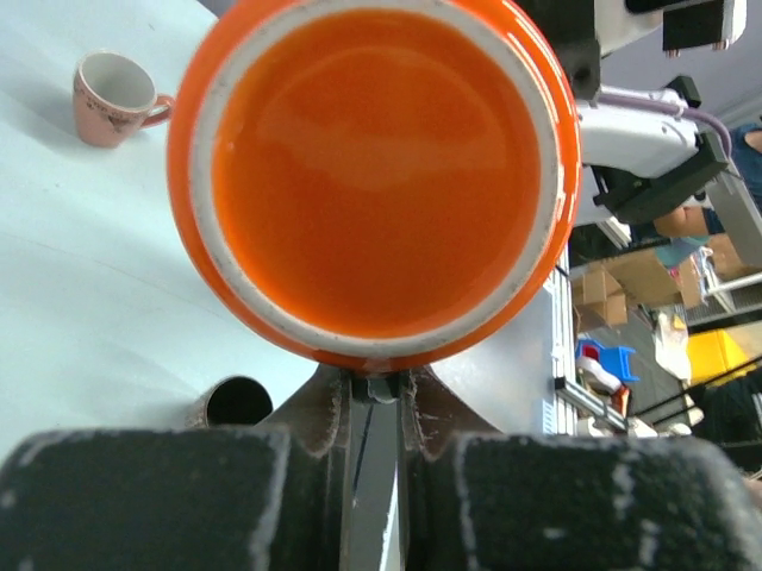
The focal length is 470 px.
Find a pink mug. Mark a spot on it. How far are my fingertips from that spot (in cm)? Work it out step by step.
Where the fingertips would meet: at (379, 344), depth ≈ 14.9 cm
Pink mug: at (110, 121), depth ≈ 46.0 cm
Ahead = object depth - fingertip depth = 46.0 - 14.9 = 31.1 cm
Right of the fingertips ≈ -27.3 cm
Down from the fingertips ≈ -18.5 cm
Distance = √(ahead² + right² + down²) = √(31.1² + (-27.3)² + (-18.5)²) = 45.3 cm
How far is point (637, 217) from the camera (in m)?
0.474
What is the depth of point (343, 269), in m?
0.108
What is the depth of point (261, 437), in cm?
3.4
